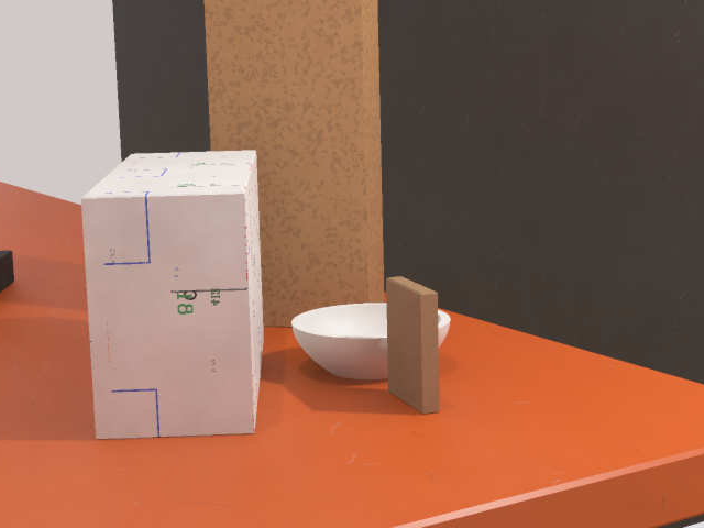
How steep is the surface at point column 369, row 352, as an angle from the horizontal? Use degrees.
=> 65
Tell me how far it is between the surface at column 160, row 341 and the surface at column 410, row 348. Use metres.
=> 0.120
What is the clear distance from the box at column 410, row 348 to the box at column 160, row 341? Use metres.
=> 0.065
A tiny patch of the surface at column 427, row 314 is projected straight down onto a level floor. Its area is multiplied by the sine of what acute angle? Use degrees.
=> 0
